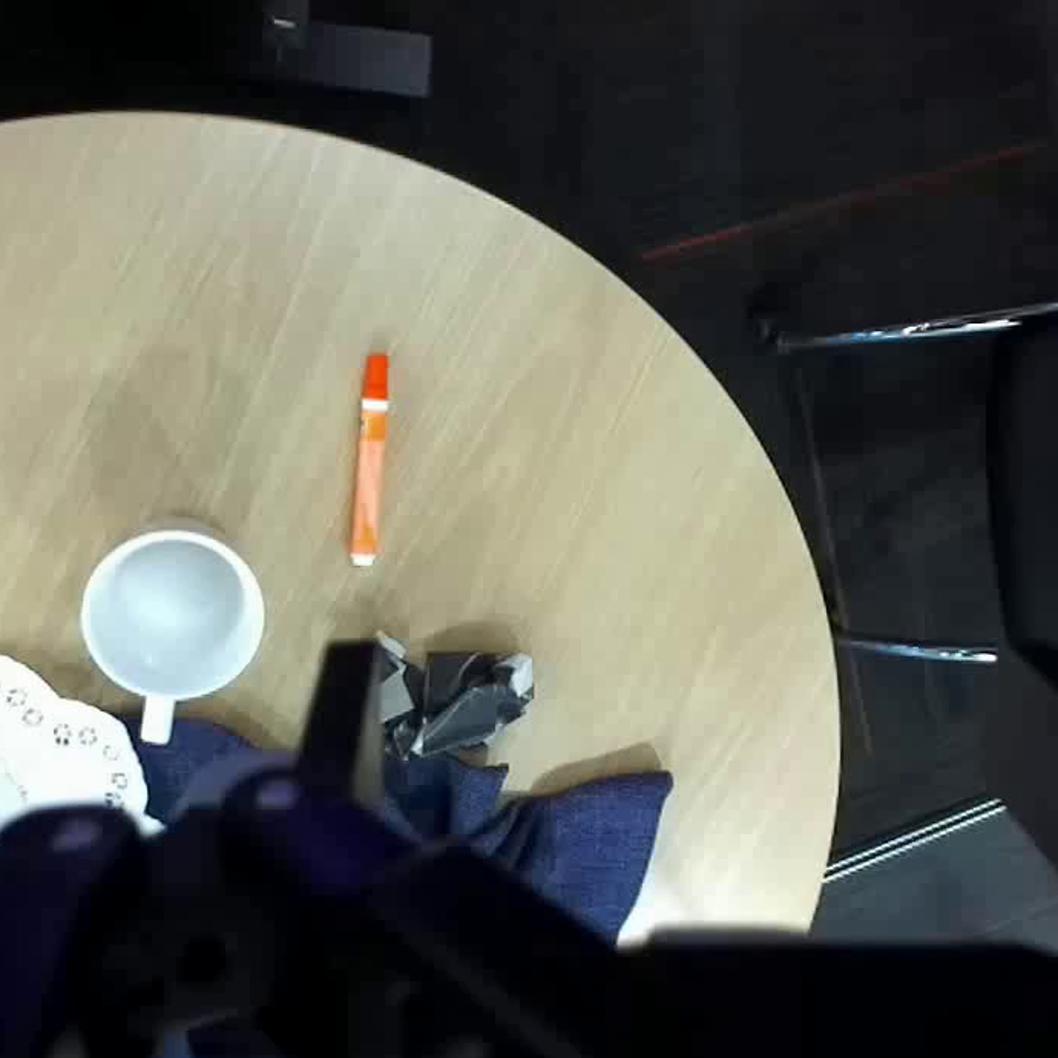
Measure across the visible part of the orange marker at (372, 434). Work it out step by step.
Real size ≈ 13.3 cm
Endpoints: (362, 565), (379, 353)
Size in pixels = √((379 - 362)² + (565 - 353)²) = 213 px
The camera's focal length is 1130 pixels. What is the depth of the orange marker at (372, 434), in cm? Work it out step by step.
Depth = focal length · real size / size in pixels = 1130 · 13.3 / 213 = 70.6 cm
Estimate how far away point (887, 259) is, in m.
1.666
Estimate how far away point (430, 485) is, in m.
0.720
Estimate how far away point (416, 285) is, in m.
0.687
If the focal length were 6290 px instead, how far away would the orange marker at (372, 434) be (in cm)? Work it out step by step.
Depth = focal length · real size / size in pixels = 6290 · 13.3 / 213 = 392.8 cm
